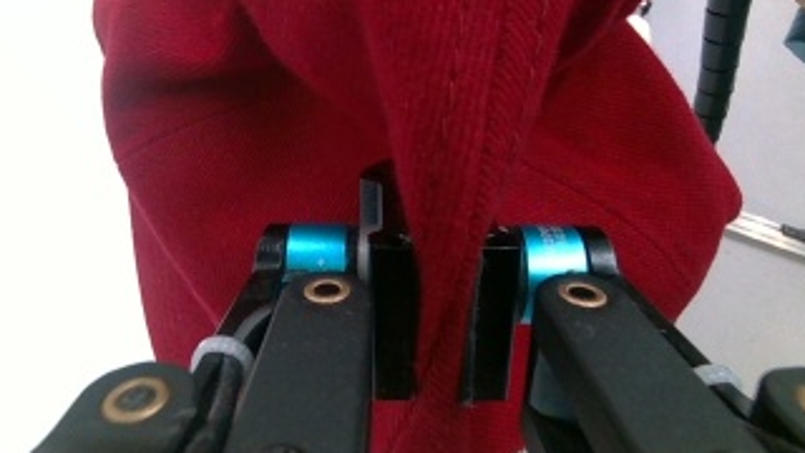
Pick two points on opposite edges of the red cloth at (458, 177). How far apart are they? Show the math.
Physical span ≈ 15.2 cm
Edges: (124, 177), (728, 177)
Span in pixels = 728 − 124 = 604 px
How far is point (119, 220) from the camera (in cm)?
29.6
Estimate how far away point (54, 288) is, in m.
0.262
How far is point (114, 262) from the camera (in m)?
0.276
